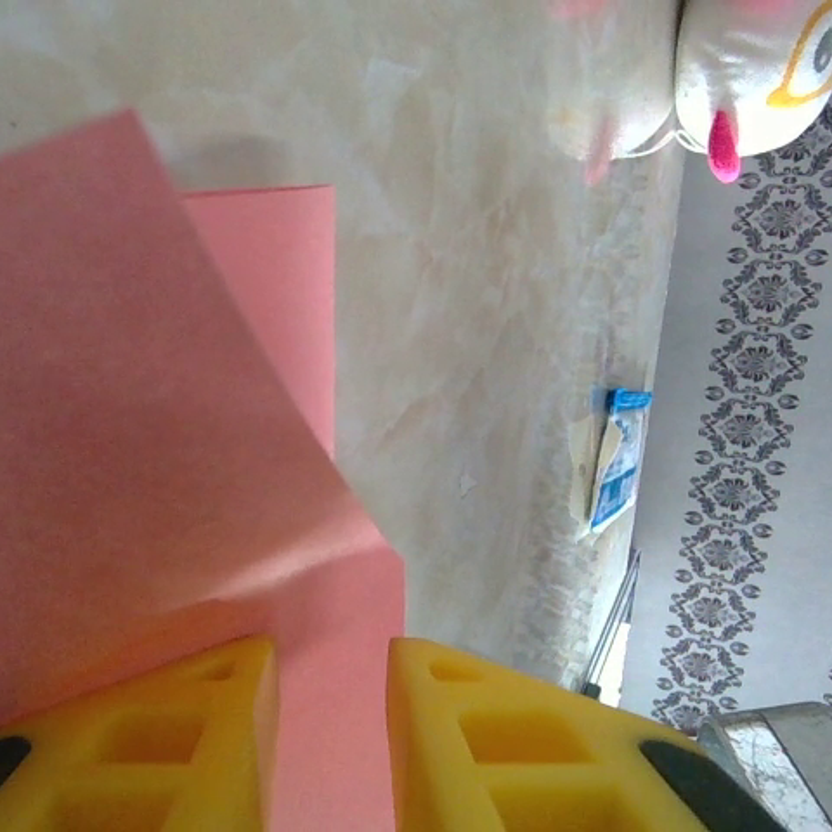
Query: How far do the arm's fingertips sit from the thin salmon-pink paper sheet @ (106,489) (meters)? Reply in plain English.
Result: Straight-line range from the fingertips to the thin salmon-pink paper sheet @ (106,489): 0.043 m.
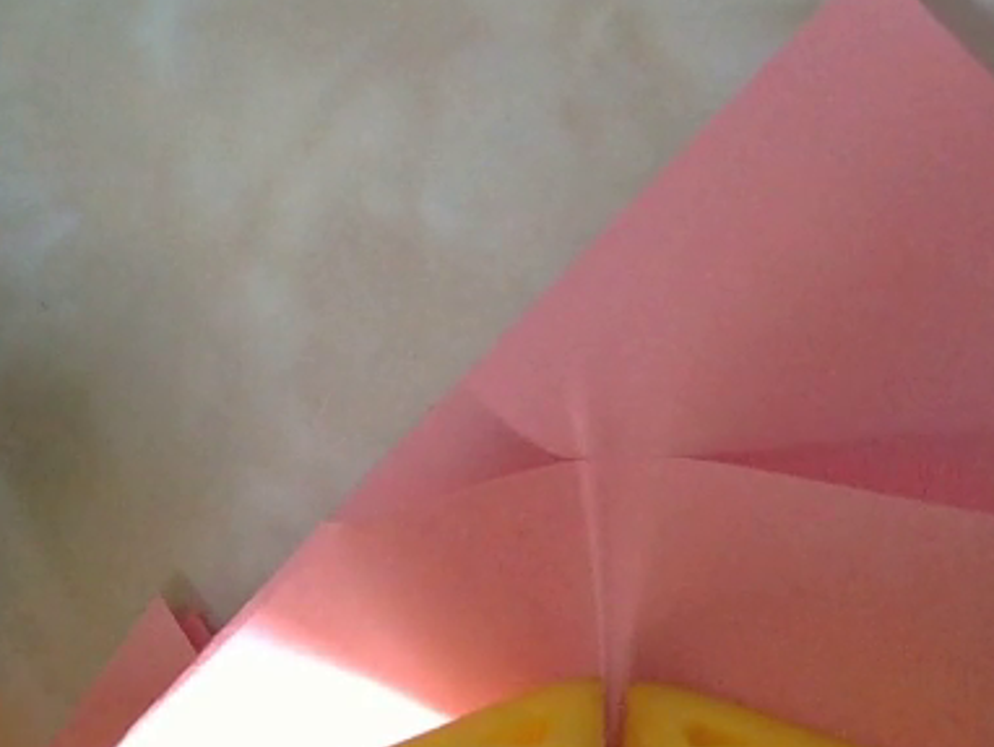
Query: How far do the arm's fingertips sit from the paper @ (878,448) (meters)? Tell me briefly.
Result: Straight-line range from the fingertips to the paper @ (878,448): 0.036 m.
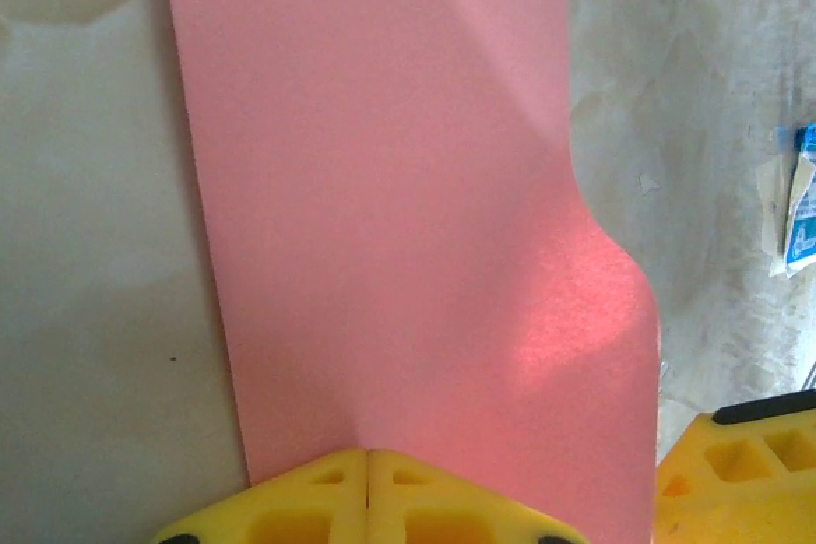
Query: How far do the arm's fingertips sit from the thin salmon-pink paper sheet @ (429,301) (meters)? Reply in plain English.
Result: Straight-line range from the fingertips to the thin salmon-pink paper sheet @ (429,301): 0.033 m.
